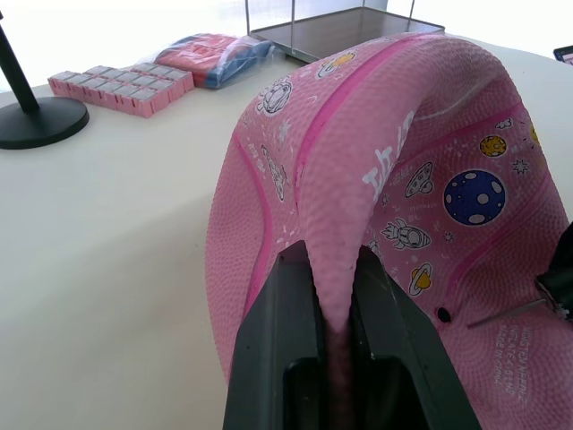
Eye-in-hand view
Which of the spot at x=477, y=168 or the spot at x=327, y=347 is the shorter distance from the camera? The spot at x=327, y=347.
So how far away from us is the spot at x=317, y=158 in this picture? Don't use digits. Seven centimetres.
What's the range from the camera to the spot at x=82, y=107? Don't use digits. Thirty-nine centimetres.
From the camera, how far is the spot at x=209, y=64? Don't use digits. Forty-five centimetres.
How far do you reckon the spot at x=317, y=158 is from the spot at x=209, y=64? Don't use digits. Forty-four centimetres.
The spot at x=325, y=181 is how far from the camera? Don't use digits. Seven centimetres.
Please tell me the depth of the spot at x=427, y=162 as seen from the camera. Don't use digits. Fifteen centimetres.
